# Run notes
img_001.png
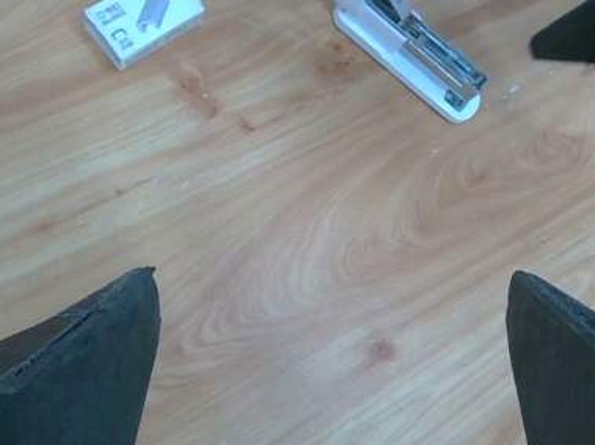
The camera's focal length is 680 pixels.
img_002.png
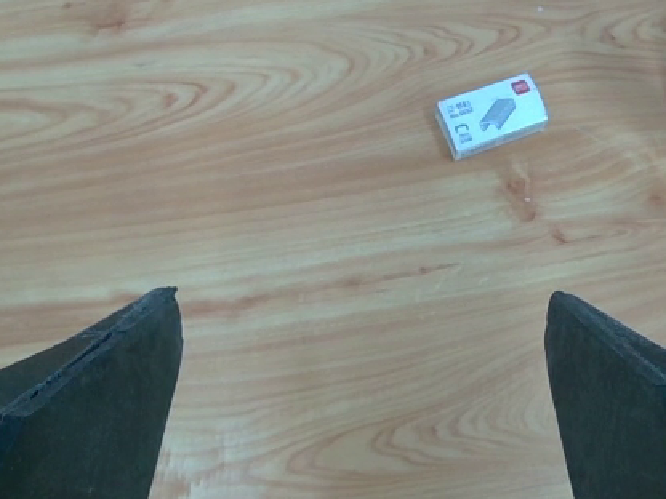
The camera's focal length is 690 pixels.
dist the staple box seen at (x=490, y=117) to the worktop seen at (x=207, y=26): 17.2 cm
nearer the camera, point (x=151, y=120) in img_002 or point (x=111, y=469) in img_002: point (x=111, y=469) in img_002
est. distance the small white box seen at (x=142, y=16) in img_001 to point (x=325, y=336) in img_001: 18.9 cm
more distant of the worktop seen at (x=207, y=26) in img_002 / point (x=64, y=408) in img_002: the worktop seen at (x=207, y=26) in img_002
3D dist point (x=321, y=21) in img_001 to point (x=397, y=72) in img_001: 5.5 cm
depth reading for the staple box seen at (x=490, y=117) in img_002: 36.6 cm
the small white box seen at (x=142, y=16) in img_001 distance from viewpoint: 34.4 cm
